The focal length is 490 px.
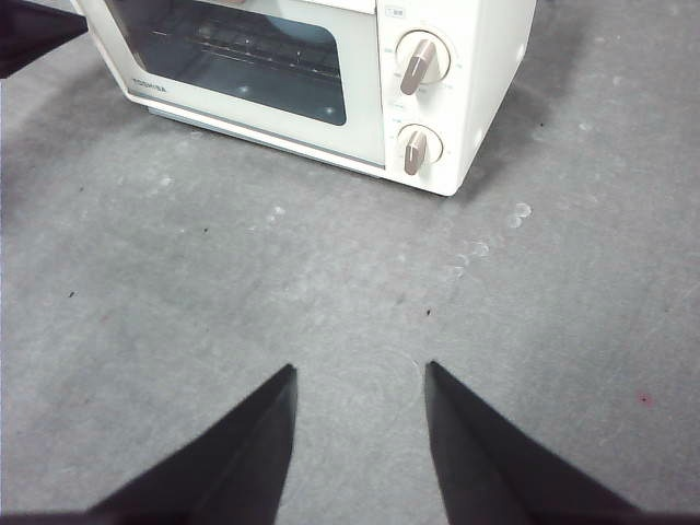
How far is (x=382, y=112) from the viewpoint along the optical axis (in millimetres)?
375

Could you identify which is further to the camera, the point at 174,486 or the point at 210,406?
the point at 210,406

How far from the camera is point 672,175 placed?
0.443m

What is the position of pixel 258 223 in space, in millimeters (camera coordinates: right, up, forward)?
(-92, 34, 451)

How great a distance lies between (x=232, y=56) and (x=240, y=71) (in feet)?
0.044

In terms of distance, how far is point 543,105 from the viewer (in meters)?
0.506

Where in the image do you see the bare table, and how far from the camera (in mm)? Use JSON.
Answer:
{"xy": [328, 284], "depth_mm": 410}

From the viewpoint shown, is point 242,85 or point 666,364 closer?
point 666,364

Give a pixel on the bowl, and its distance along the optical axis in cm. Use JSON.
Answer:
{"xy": [295, 27], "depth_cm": 35.5}

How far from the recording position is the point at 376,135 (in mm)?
400

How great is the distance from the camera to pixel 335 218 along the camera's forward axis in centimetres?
44.8

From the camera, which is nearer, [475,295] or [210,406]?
[210,406]

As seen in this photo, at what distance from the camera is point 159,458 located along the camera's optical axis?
0.344 meters

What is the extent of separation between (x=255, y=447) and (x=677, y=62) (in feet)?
2.024

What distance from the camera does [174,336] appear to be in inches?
15.55

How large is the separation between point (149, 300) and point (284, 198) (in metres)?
0.149

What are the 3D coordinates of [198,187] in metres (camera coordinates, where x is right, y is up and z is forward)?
(-0.156, 0.072, 0.481)

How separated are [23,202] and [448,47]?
43.3 centimetres

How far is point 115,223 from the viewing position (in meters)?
0.464
